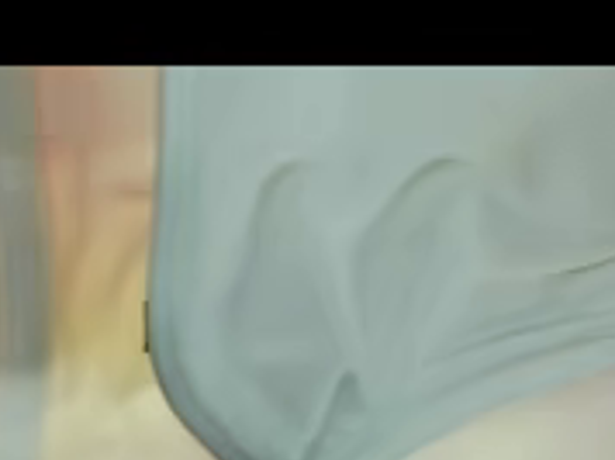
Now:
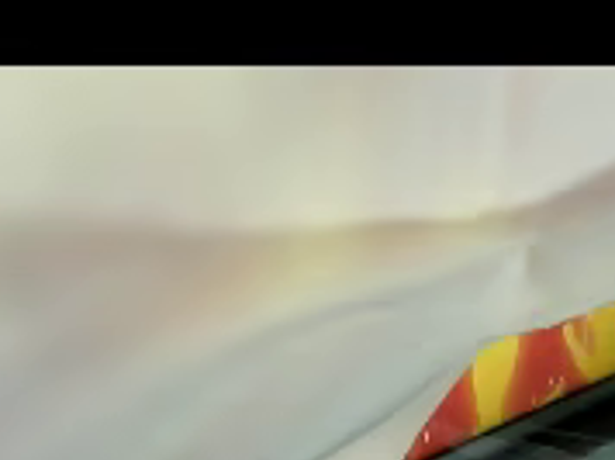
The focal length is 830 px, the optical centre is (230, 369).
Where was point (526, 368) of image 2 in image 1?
out of view
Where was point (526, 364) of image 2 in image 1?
out of view
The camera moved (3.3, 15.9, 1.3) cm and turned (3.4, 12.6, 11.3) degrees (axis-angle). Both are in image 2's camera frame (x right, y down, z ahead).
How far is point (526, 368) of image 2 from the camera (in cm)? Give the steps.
In image 1: out of view, so can't triangulate
Depth by eye ~ 53.2 cm
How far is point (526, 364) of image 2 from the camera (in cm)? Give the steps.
In image 1: out of view, so can't triangulate
Depth by eye ~ 53.1 cm
